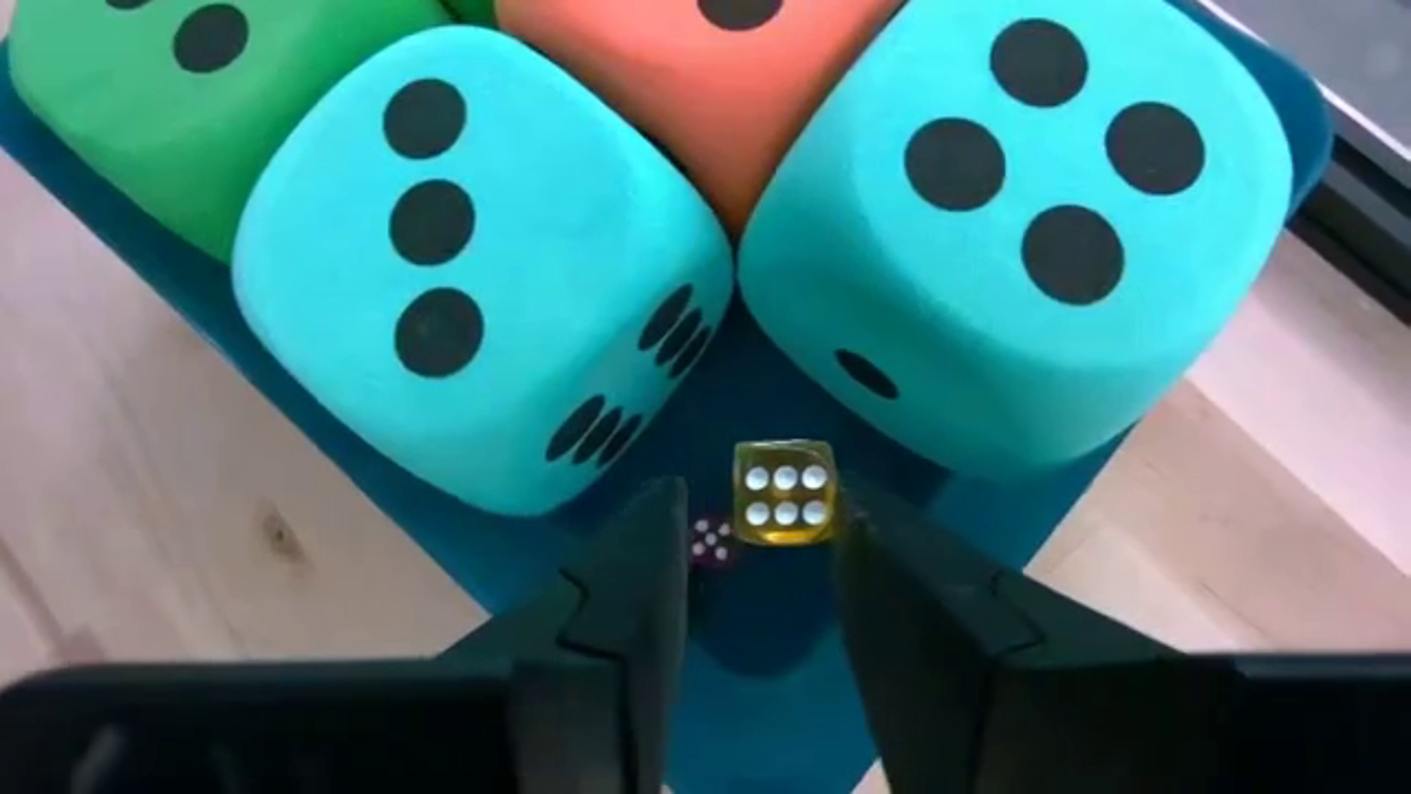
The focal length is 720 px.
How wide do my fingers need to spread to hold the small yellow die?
0.6 inches.
